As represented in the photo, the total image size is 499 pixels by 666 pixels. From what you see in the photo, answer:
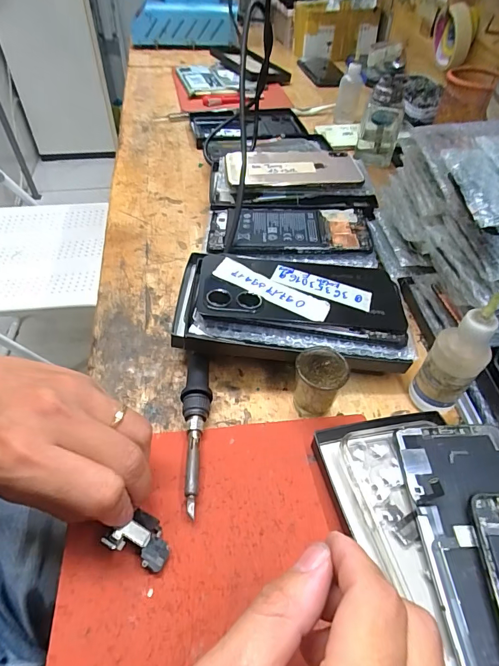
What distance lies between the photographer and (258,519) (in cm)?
24.4

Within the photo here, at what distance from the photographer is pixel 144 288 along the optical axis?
1.260 feet

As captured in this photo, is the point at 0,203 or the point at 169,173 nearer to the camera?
the point at 169,173

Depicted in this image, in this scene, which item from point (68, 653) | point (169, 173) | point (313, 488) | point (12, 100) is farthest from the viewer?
point (12, 100)

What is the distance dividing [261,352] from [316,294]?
2.62 inches

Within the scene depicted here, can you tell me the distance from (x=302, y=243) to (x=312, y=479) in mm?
220

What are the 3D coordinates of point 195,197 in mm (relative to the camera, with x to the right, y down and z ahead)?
(-68, -170, 495)

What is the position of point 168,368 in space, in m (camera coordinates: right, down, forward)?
(-0.067, 0.029, 0.325)

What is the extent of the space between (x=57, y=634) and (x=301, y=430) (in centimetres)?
18.1

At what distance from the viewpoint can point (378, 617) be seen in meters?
0.12

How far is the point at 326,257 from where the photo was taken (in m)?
0.37

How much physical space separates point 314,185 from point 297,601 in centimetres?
39.3

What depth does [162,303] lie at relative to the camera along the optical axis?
0.37m

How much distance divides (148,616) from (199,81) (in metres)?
0.81

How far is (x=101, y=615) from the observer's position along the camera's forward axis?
0.684 ft

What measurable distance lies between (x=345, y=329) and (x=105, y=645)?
0.24 m

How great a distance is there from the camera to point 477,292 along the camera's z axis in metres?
0.27

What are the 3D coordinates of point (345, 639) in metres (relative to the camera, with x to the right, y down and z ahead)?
(0.030, 0.094, 0.120)

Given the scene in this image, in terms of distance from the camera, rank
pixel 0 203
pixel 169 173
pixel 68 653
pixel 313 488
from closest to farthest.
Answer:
pixel 68 653 < pixel 313 488 < pixel 169 173 < pixel 0 203

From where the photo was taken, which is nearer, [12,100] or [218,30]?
[218,30]

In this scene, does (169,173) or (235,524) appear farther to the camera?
(169,173)

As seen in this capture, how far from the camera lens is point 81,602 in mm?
212

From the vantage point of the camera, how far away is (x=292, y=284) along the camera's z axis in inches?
12.44
